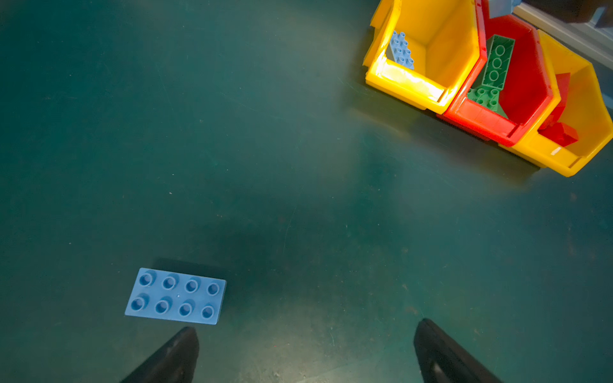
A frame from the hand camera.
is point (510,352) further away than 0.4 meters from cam No
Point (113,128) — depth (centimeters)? ~20.2 centimeters
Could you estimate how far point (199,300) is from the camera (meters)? ~0.167 meters
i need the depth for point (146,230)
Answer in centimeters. ~18.6 centimeters
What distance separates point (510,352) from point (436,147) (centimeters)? ~25.5 centimeters
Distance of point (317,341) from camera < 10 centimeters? No
